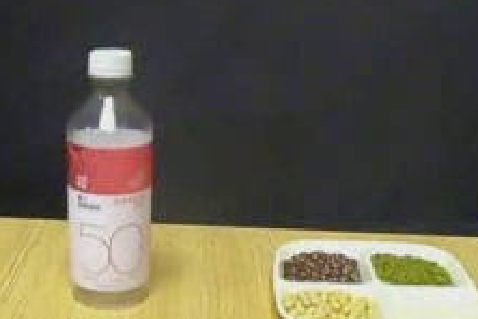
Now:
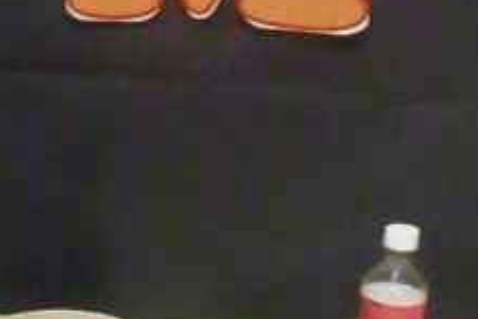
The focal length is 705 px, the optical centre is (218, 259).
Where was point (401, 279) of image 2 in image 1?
[117, 119]
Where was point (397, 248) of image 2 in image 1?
[105, 77]
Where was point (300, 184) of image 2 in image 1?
[63, 44]
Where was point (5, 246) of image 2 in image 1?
out of view
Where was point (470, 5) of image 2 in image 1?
out of view
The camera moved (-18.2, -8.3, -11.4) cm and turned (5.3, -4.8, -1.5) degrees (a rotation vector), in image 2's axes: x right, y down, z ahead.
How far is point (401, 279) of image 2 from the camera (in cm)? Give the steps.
In image 1: (117, 119)
Lens distortion: too large to triangulate
Estimated depth ≈ 57.1 cm
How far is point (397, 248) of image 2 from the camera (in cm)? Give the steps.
In image 1: (105, 77)
Lens distortion: too large to triangulate
Estimated depth ≈ 56.7 cm
